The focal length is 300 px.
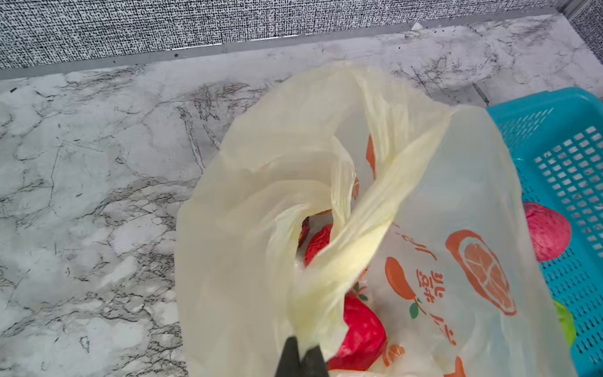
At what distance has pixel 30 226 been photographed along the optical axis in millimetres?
323

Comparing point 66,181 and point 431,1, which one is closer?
point 66,181

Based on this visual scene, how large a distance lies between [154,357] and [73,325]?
0.09m

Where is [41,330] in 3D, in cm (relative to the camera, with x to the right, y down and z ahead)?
(-25.9, 13.2, 29.1)

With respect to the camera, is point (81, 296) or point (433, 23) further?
point (433, 23)

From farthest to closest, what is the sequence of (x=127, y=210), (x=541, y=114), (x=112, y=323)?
(x=541, y=114) > (x=127, y=210) > (x=112, y=323)

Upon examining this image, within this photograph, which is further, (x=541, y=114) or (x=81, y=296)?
(x=541, y=114)

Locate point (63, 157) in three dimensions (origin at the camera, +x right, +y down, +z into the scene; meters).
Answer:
(-0.292, -0.036, 0.356)

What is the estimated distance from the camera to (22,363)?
0.917 ft

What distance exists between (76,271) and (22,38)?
1.013 feet

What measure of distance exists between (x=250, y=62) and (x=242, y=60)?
1.2 cm

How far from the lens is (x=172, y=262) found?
33.1cm

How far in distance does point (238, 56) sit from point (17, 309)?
0.39 metres

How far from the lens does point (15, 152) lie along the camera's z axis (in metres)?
0.35

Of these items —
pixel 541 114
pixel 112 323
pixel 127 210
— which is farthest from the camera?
pixel 541 114

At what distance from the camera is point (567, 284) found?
387 millimetres

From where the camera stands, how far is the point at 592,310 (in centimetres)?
37.9

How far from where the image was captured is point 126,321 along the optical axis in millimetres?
305

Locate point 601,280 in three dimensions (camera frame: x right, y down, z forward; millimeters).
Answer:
(389, 112, 394)

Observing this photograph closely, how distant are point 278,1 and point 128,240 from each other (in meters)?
0.38

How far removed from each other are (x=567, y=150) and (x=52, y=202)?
652 mm

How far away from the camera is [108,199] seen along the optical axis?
1.133 ft

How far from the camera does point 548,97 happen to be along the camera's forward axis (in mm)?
364
